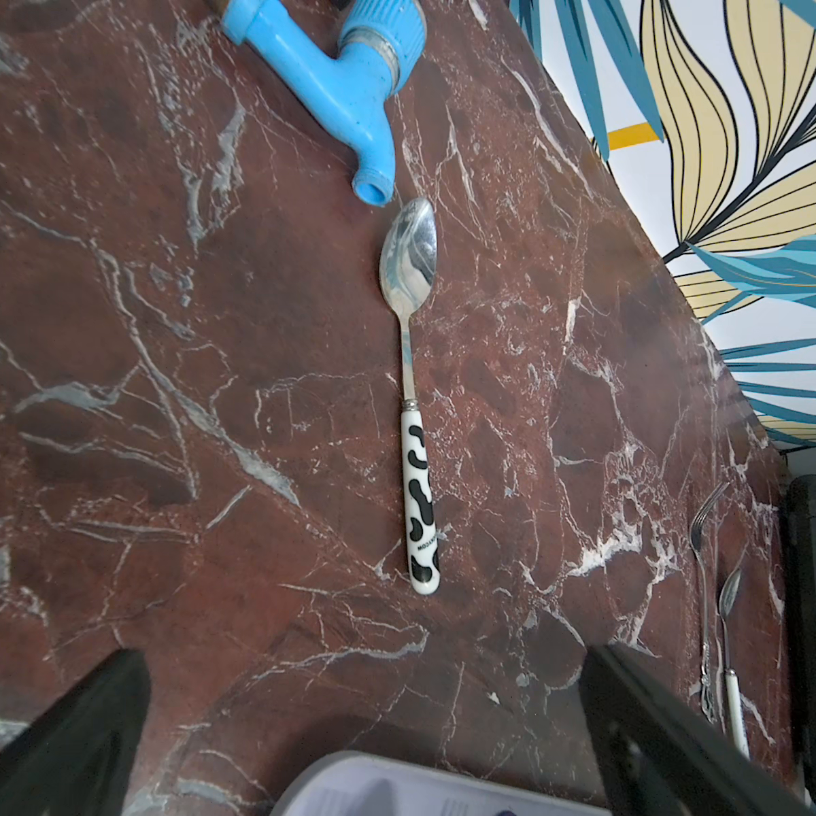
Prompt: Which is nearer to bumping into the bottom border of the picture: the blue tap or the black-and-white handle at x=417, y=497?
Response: the black-and-white handle

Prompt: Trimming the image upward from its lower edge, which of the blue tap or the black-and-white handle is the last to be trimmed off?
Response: the blue tap

